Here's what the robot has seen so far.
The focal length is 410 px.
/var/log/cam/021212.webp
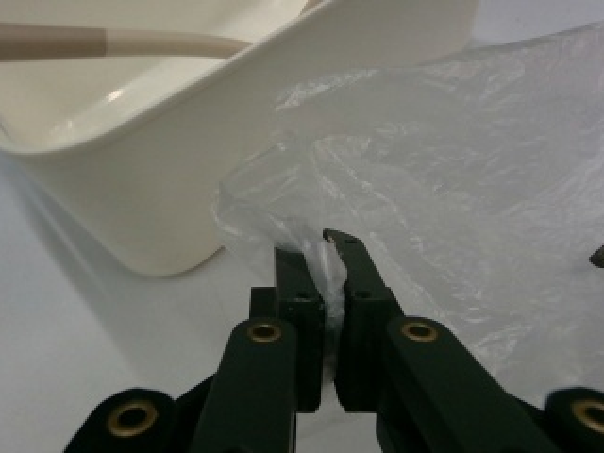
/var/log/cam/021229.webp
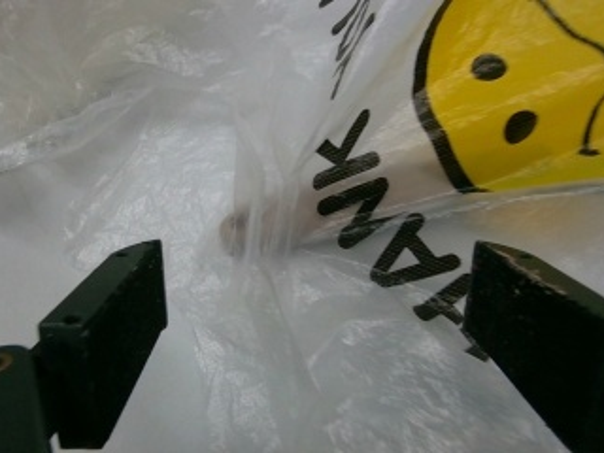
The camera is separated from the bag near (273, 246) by 16.1 cm.
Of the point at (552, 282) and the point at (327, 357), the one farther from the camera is the point at (327, 357).
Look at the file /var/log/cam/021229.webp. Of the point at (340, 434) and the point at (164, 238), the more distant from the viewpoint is the point at (164, 238).
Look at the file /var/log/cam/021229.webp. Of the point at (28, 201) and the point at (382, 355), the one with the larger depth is the point at (28, 201).
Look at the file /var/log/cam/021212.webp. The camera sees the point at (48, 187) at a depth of 13.6 cm.
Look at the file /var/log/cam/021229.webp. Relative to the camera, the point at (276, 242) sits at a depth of 16.1 cm.
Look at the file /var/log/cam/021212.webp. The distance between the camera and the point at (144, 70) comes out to 30.8 cm.
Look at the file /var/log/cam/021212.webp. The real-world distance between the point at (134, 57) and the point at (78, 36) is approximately 12.1 cm.
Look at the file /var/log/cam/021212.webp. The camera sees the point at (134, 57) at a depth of 30.0 cm.
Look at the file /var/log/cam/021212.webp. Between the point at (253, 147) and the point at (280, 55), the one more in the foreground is the point at (280, 55).
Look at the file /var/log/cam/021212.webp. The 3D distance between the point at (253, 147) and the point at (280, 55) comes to 3.8 cm.
